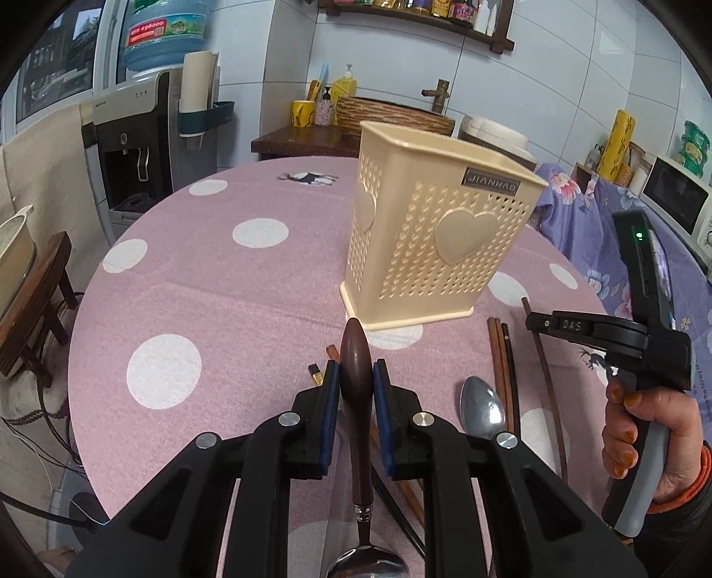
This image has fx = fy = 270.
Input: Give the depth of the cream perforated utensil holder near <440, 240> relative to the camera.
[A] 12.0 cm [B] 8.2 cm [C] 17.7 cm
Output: [C]
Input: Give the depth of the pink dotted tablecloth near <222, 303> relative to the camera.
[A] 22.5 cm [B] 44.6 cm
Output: [A]
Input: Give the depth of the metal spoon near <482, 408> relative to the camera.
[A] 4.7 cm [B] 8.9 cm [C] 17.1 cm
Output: [C]
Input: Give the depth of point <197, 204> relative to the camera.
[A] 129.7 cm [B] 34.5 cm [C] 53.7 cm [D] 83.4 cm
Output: [B]
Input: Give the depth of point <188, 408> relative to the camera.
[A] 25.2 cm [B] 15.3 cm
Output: [B]
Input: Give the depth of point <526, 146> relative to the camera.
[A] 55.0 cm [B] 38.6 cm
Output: [A]
